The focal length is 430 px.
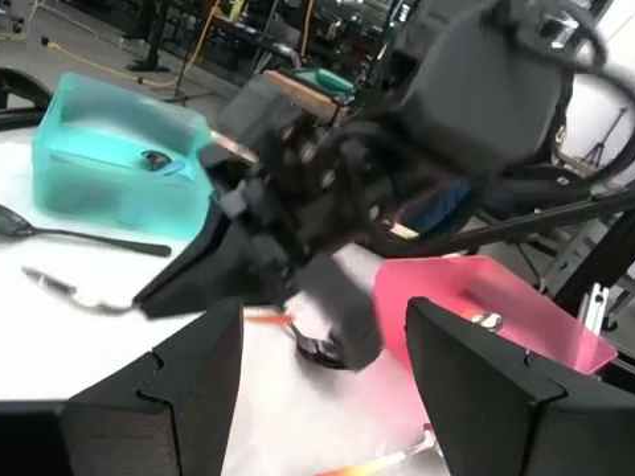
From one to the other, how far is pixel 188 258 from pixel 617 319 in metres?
4.274

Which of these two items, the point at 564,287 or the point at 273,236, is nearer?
the point at 273,236

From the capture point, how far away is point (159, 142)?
59.8 cm

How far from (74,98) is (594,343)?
692 millimetres

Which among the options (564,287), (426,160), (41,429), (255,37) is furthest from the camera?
(255,37)

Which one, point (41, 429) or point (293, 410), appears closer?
point (41, 429)

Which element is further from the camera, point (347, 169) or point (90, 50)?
point (90, 50)

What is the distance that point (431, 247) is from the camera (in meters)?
0.608

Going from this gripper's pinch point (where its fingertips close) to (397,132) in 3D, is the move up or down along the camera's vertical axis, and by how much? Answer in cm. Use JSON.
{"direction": "up", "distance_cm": 7.2}

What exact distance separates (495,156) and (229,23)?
13.259 feet

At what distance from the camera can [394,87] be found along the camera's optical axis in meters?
0.235

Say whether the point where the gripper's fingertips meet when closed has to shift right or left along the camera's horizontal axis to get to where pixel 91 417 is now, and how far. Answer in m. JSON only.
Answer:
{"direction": "left", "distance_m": 0.022}

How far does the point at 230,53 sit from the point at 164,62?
0.681m

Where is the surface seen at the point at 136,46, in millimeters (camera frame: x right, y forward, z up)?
(-1864, 4278, 1971)

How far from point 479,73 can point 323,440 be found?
0.247 metres

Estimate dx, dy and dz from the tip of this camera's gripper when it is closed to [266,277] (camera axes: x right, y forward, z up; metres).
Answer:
(-0.028, 0.110, 0.000)

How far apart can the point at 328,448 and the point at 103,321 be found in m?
0.182

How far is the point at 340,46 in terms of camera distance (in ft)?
13.359

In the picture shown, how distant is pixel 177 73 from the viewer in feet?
13.768

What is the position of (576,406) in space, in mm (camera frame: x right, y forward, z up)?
(34, 58, -22)

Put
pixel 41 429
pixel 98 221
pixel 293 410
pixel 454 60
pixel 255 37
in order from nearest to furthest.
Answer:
pixel 41 429, pixel 454 60, pixel 293 410, pixel 98 221, pixel 255 37

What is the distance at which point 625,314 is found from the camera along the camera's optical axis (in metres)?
3.821

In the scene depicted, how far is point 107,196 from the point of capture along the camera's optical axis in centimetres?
38.3

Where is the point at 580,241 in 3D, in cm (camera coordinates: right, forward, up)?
(214.0, 365.6, -2.9)

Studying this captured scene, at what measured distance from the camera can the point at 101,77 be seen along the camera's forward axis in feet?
10.700

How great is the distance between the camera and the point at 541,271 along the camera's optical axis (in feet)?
12.271

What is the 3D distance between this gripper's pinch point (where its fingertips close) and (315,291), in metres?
0.076
